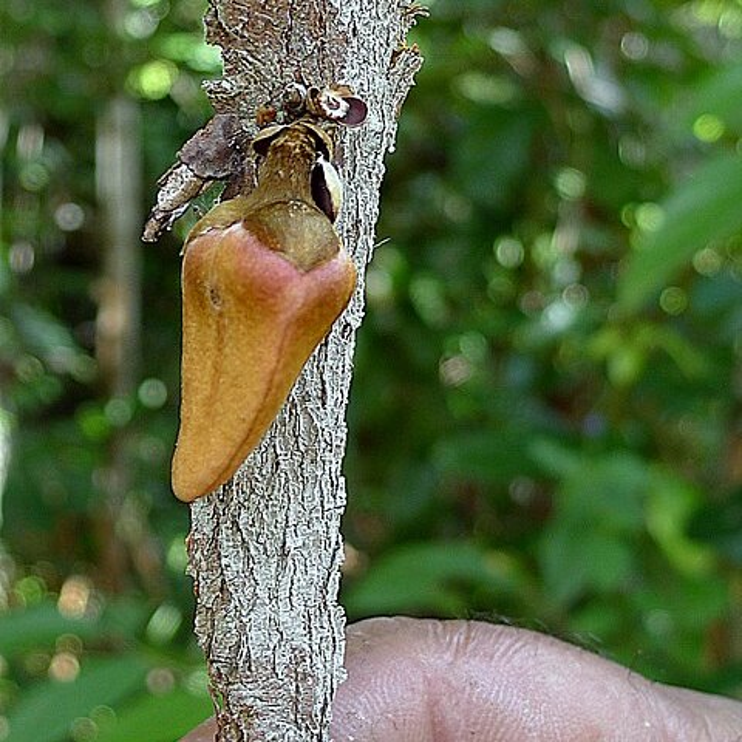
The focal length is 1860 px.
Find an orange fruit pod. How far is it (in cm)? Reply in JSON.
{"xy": [255, 305], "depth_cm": 25.4}
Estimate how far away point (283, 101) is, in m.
0.267
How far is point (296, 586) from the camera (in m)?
0.278
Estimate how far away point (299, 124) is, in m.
0.262
